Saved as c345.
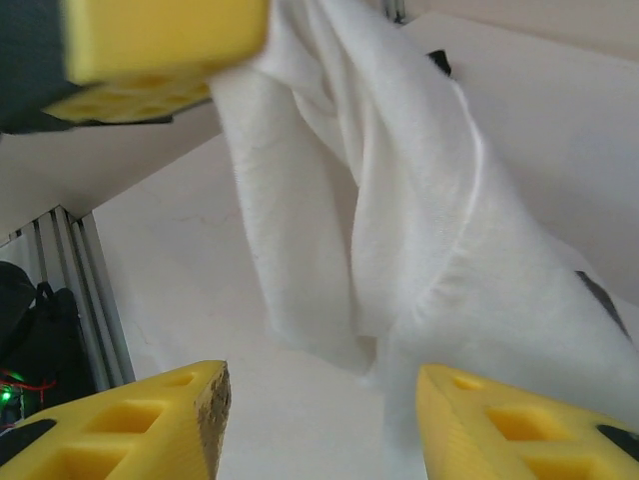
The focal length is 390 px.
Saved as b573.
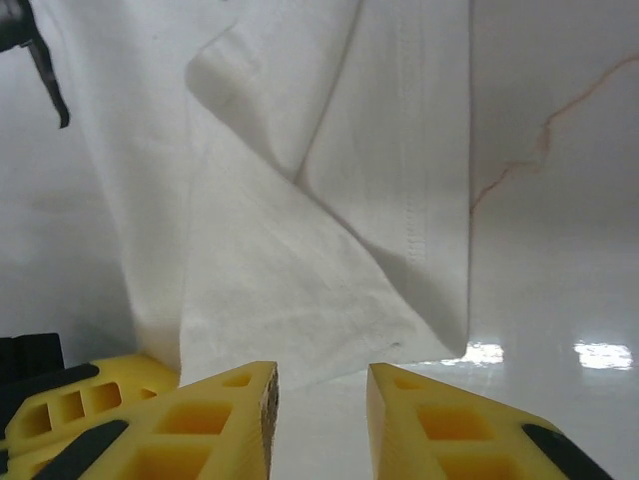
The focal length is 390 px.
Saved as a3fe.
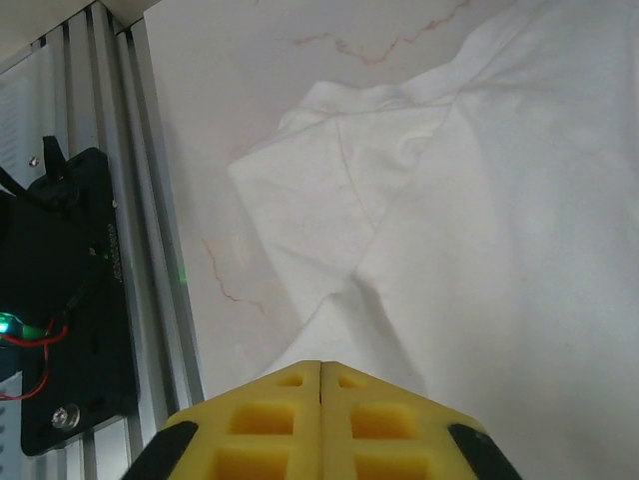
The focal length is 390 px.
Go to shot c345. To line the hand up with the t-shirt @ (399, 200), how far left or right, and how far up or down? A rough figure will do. The move is 2 cm to the right and 3 cm up.
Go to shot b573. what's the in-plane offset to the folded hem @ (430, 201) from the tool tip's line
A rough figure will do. Roughly 3 cm to the right and 3 cm up.
